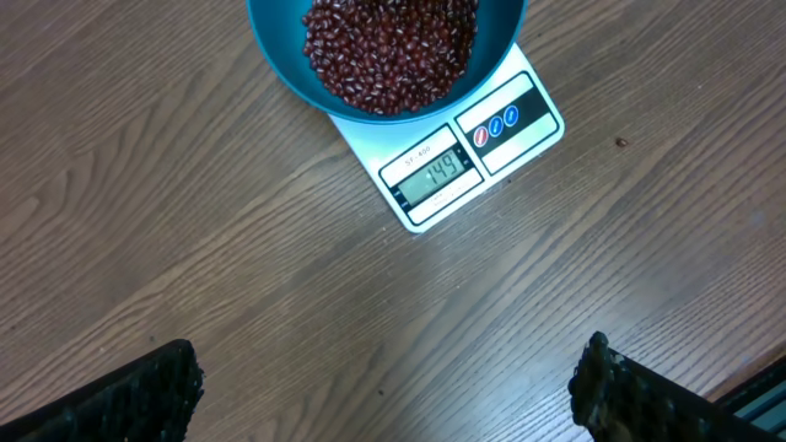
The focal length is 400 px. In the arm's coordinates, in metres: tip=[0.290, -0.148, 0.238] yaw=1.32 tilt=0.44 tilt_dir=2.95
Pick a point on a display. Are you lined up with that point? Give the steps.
Display: at (432, 173)
Going straight down, the gripper lands at: (401, 257)
Offset right in the picture: about 0.024 m
Offset up in the picture: about 0.070 m
Picture right, in the arm's axes = (cos(yaw), sin(yaw)) = (cos(1.32), sin(1.32)) = (0.248, 0.969)
Picture up, in the arm's axes = (-sin(yaw), cos(yaw)) = (-0.969, 0.248)
Move = offset right * picture right + offset up * picture up = 0.024 * (0.248, 0.969) + 0.070 * (-0.969, 0.248) = (-0.062, 0.041) m
New position = tip + move = (0.290, -0.148) + (-0.062, 0.041) = (0.228, -0.107) m
Distance to move = sqrt((-0.062)^2 + 0.041^2) = 0.074 m
Lined up (within 0.02 m)? 0.074 >= 0.02, so no
